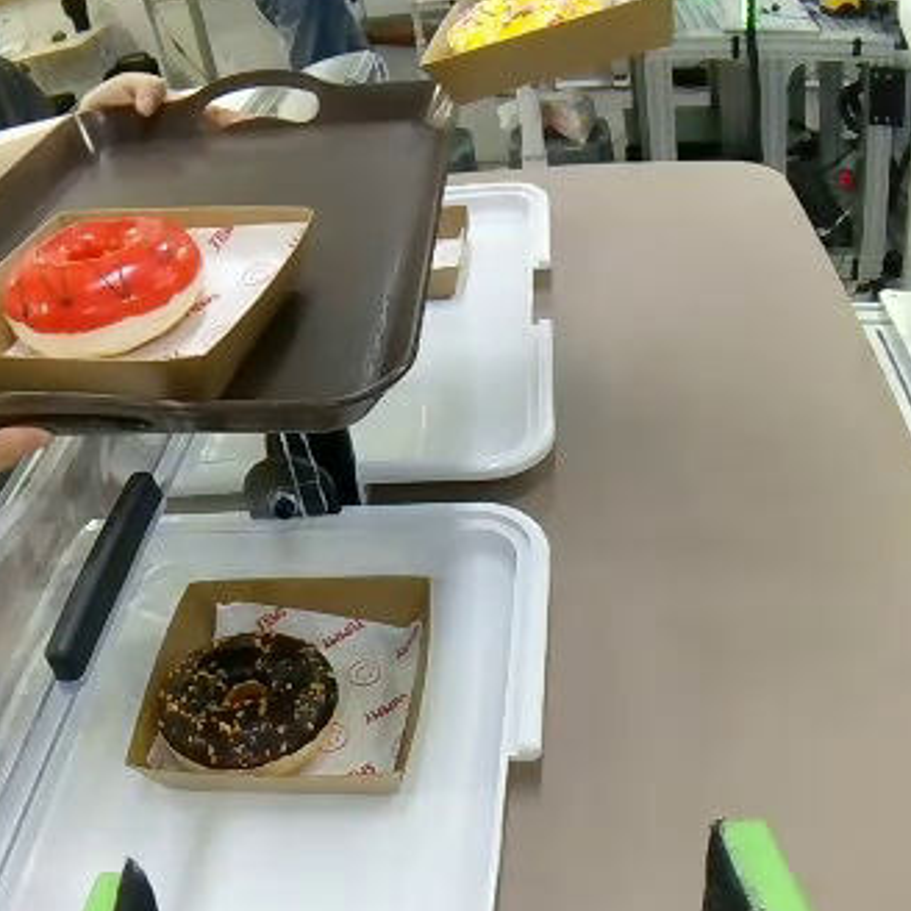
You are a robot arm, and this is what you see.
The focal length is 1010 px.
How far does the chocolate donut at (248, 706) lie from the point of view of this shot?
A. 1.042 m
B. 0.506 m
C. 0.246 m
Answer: B. 0.506 m
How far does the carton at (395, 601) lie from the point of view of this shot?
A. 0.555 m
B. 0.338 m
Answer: A. 0.555 m
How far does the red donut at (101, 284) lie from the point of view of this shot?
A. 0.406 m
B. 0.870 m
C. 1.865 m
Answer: A. 0.406 m
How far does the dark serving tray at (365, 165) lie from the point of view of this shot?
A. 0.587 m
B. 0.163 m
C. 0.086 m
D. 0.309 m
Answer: A. 0.587 m
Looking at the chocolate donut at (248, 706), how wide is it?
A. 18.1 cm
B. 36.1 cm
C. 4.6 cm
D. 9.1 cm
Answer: D. 9.1 cm
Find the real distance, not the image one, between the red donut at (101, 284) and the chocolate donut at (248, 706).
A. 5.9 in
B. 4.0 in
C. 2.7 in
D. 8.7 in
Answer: D. 8.7 in
